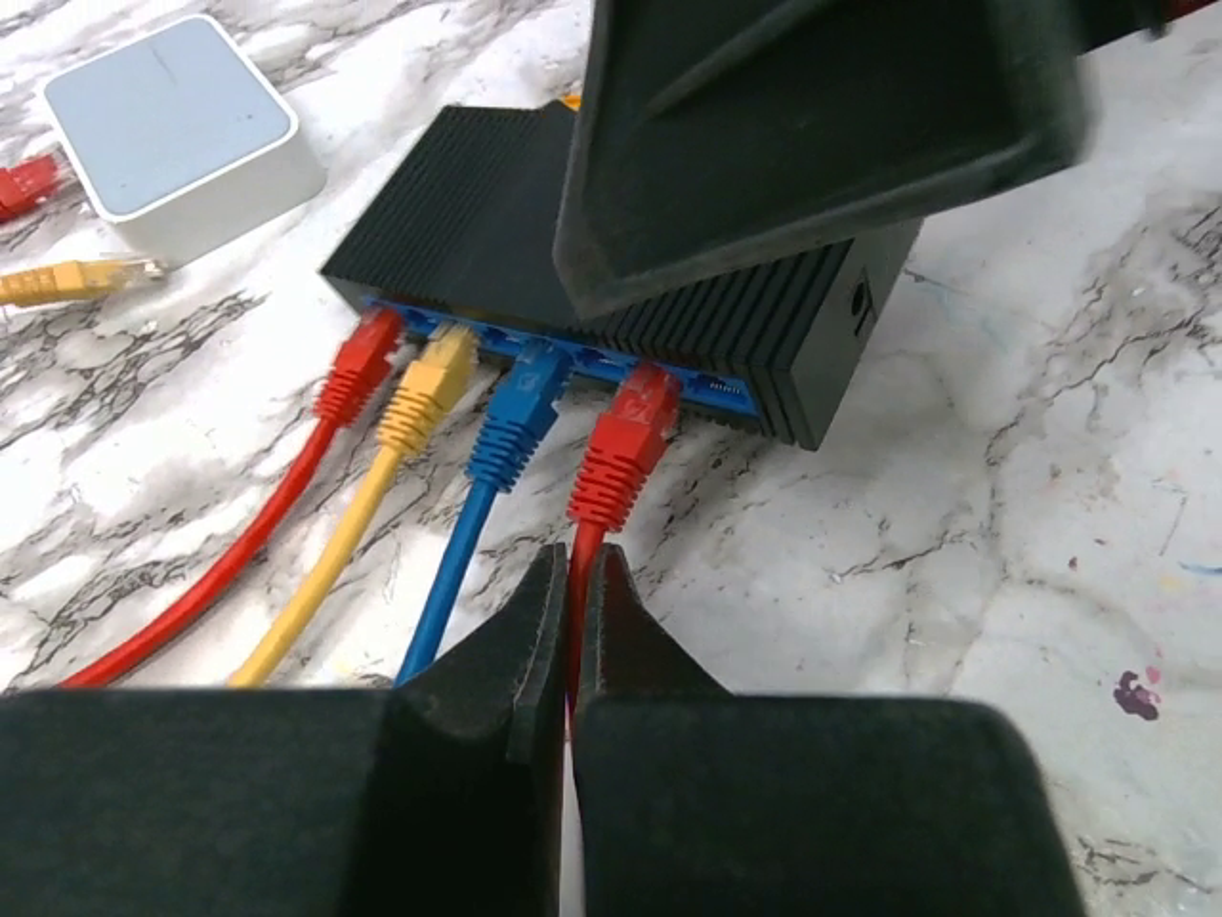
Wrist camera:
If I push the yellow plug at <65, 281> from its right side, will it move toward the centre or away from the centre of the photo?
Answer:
away from the centre
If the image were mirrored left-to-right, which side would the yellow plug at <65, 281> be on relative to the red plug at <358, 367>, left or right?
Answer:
right
